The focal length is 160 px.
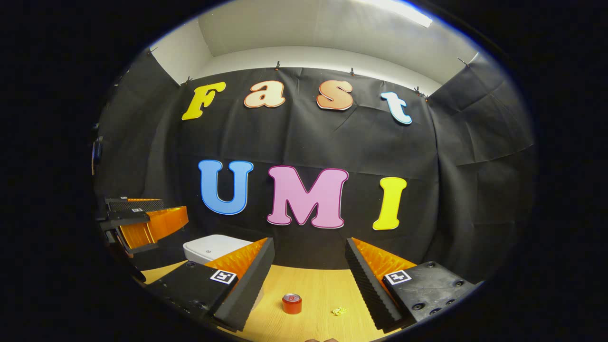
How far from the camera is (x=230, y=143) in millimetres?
678

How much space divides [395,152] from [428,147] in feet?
0.944

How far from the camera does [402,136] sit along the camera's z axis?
2.216ft

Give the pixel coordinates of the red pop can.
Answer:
(292, 303)

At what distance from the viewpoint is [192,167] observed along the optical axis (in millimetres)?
643

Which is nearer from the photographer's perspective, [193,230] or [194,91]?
[193,230]

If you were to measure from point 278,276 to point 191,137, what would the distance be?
967 mm

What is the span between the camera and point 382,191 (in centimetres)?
65.9

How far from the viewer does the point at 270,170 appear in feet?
2.186

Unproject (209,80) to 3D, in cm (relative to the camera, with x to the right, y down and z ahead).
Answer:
(-66.6, -75.1, 67.2)

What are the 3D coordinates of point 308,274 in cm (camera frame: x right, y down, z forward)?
(1.5, 58.8, 62.8)

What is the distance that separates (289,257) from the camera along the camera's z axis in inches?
26.28

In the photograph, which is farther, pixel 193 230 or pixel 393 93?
pixel 393 93

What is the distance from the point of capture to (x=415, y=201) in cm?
65.1

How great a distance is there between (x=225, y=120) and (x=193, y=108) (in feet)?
1.004

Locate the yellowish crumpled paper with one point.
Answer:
(338, 311)

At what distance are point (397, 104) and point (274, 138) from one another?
0.766 m

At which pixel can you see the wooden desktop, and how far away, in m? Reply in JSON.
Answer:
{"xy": [323, 285], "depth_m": 0.529}

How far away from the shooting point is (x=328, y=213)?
0.653 m
